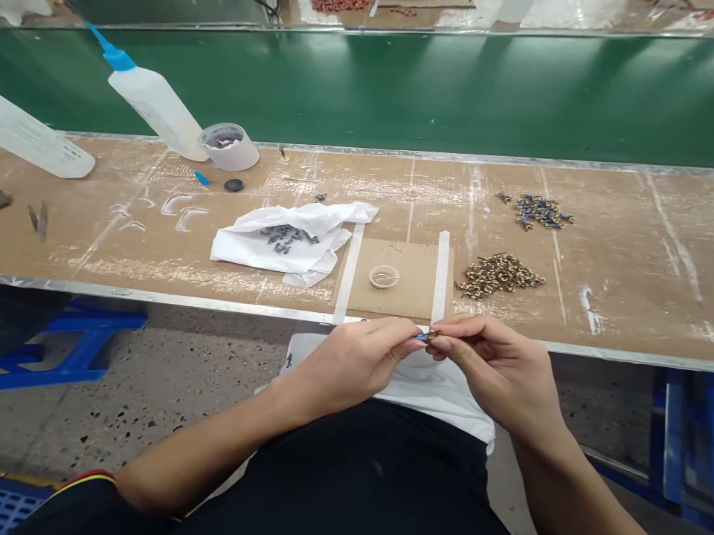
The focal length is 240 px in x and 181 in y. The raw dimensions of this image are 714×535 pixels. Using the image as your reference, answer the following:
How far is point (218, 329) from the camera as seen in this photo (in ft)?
3.35

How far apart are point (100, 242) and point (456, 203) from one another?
0.59 metres

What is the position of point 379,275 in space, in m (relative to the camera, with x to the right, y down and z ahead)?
(0.031, 0.015, 0.329)

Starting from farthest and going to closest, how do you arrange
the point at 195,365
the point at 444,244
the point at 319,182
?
1. the point at 195,365
2. the point at 319,182
3. the point at 444,244

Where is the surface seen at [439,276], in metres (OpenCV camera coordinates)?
(0.118, 0.017, 0.344)

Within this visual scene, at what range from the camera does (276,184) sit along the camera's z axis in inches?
16.39

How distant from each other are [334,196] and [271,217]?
13.5 cm

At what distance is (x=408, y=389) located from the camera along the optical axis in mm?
368

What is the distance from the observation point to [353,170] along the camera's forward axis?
1.408 feet

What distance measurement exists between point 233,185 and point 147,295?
10.81 inches

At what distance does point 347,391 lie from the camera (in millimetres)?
176

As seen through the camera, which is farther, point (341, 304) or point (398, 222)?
point (398, 222)

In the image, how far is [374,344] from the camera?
0.579 feet

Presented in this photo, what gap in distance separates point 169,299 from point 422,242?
394 millimetres

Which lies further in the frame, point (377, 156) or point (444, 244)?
point (377, 156)

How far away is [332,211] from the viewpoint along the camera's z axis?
336 millimetres

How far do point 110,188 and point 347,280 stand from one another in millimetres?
496

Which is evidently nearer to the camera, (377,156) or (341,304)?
(341,304)

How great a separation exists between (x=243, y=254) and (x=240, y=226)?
55mm

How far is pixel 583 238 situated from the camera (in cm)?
37.6

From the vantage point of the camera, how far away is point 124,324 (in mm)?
1038

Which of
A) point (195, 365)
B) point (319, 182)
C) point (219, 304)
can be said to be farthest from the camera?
point (195, 365)

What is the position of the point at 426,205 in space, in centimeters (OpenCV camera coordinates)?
(11.5, -13.6, 39.8)
